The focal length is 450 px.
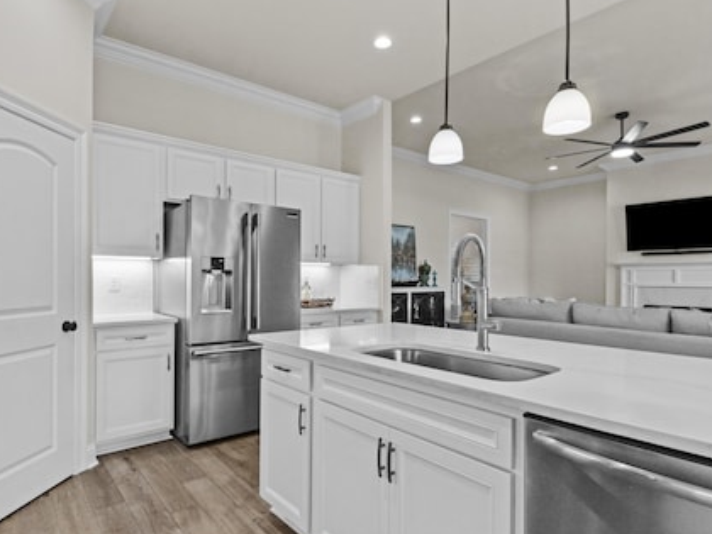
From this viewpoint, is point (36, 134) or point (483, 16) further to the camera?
point (483, 16)

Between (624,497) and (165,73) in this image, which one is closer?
(624,497)

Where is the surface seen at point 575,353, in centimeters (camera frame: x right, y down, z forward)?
(86, 34, 182)

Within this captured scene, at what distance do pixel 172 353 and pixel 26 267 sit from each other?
3.93 feet

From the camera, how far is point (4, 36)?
214 cm

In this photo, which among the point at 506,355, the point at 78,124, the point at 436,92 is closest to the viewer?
the point at 506,355

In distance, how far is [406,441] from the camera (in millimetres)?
1493

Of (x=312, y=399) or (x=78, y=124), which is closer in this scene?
(x=312, y=399)

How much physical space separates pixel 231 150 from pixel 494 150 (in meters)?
4.26

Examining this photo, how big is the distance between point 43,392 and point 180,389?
0.95 m

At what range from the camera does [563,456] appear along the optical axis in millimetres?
1114

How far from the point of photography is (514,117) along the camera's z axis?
5.41 metres

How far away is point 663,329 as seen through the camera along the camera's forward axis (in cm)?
343

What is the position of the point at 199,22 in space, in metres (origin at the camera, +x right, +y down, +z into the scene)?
(-1.13, -1.74, 3.12)

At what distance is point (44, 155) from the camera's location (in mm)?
2381

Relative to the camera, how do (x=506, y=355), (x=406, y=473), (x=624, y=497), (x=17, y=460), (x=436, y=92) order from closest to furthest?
(x=624, y=497) → (x=406, y=473) → (x=506, y=355) → (x=17, y=460) → (x=436, y=92)

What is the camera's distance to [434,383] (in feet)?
4.53

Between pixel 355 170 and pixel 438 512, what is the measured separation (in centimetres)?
383

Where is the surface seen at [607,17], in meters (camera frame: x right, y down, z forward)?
(1.77, -1.77, 3.29)

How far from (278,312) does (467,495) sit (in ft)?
8.04

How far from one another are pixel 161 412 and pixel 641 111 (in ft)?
18.9

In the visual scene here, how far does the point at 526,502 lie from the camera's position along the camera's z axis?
120 cm

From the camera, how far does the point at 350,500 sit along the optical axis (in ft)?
5.63
